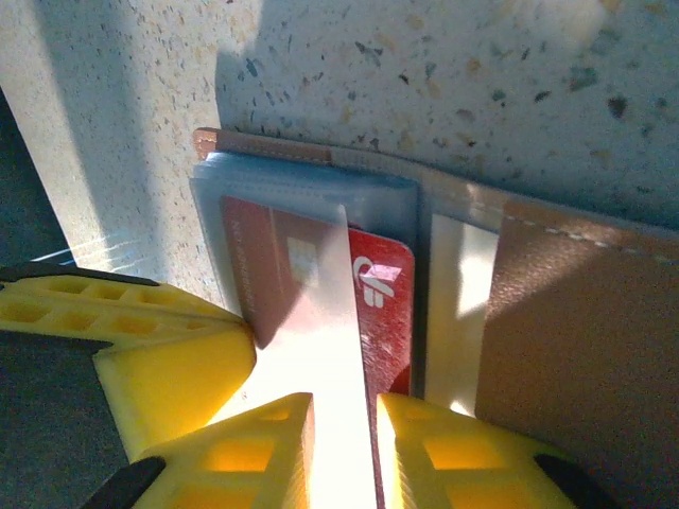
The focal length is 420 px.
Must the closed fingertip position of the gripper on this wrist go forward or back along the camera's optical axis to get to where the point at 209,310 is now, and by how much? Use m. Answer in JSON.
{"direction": "forward", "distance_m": 0.025}

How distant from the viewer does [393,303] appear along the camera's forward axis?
0.077m

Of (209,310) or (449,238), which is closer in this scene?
(449,238)

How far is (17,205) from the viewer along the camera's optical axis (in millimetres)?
547

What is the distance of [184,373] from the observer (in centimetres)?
9.8

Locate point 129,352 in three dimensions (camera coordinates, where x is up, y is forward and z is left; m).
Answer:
(-0.020, 0.087, 0.045)

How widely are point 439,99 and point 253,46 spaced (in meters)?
0.055

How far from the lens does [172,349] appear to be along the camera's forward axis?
0.095 metres

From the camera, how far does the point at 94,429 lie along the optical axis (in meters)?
0.087

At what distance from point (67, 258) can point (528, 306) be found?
27.07 inches

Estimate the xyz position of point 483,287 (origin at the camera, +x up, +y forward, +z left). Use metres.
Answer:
(-0.005, 0.068, -0.023)

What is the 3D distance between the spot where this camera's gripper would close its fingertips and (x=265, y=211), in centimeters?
4.9

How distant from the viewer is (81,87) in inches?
8.82

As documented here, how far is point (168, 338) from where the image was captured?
3.78 inches

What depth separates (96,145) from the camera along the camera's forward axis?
248mm

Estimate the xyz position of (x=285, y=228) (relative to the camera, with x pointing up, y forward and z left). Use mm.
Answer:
(7, 91, 12)

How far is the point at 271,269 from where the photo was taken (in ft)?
0.331

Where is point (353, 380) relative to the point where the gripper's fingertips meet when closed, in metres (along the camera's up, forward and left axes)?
(0.007, 0.003, -0.002)

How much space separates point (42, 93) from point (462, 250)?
0.363m

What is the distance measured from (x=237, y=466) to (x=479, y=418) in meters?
0.044

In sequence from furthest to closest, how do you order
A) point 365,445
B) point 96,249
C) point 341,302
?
point 96,249, point 365,445, point 341,302

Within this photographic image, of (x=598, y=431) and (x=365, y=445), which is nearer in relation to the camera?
(x=598, y=431)

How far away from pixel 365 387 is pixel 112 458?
5.7 cm

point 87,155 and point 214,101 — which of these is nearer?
point 214,101

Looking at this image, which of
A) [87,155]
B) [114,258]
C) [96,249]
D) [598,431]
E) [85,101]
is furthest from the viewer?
[96,249]

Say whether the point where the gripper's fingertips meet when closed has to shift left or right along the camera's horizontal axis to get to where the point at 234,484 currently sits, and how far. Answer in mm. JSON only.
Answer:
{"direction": "left", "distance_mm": 16}

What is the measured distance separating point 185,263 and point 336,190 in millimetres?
144
